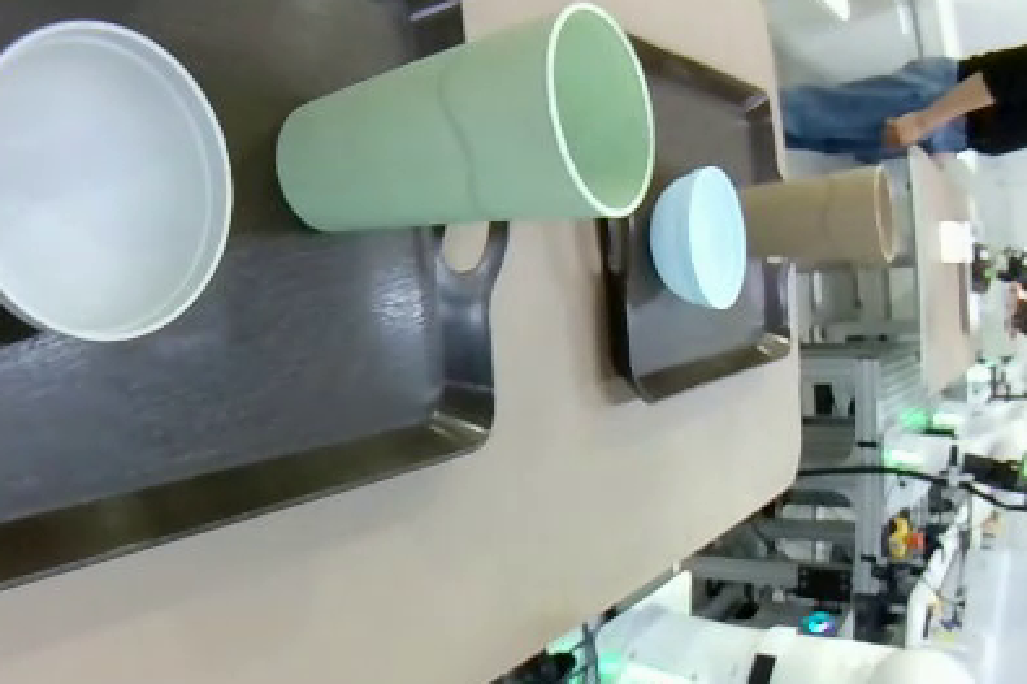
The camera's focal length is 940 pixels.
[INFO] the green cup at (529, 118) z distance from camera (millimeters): 328
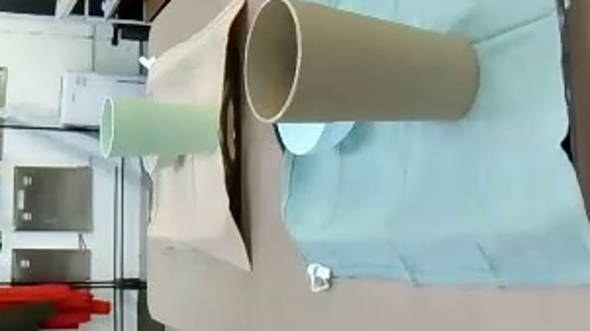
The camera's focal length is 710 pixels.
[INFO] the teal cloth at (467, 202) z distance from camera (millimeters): 487
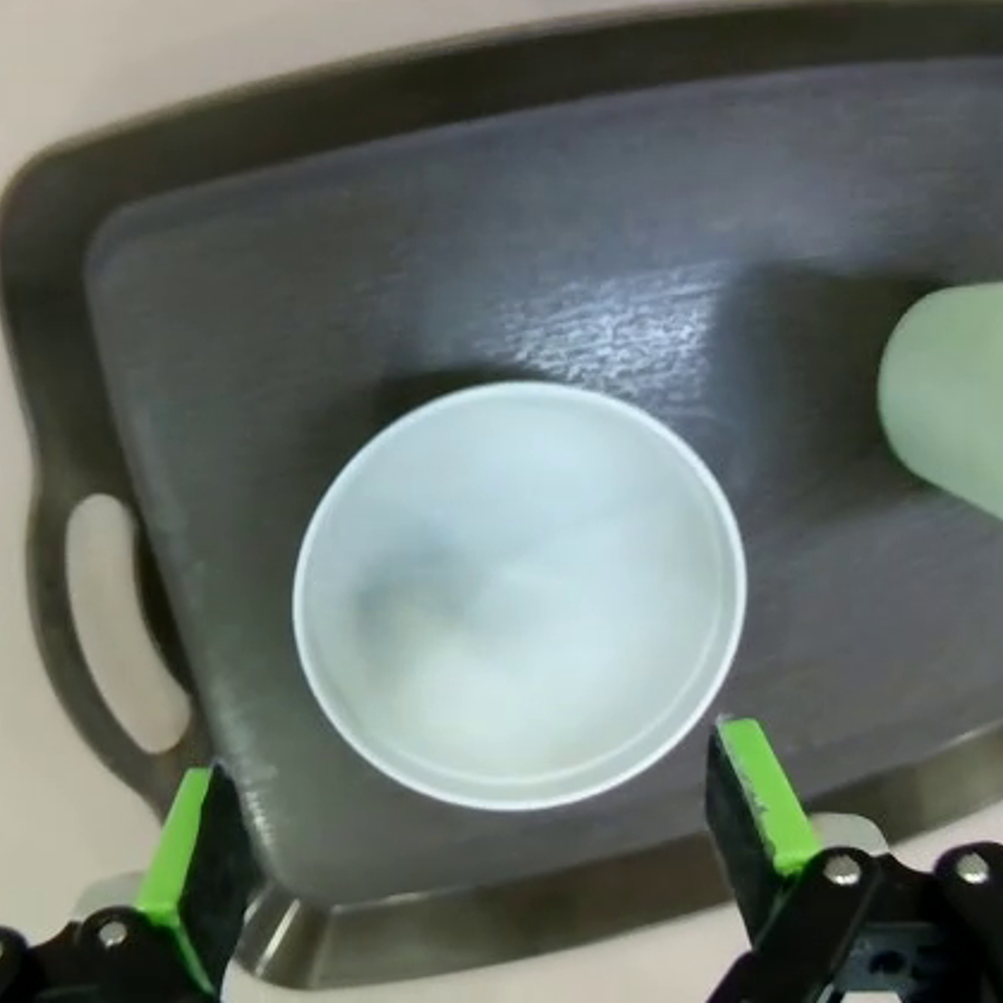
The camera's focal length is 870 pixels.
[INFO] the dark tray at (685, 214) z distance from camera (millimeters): 258
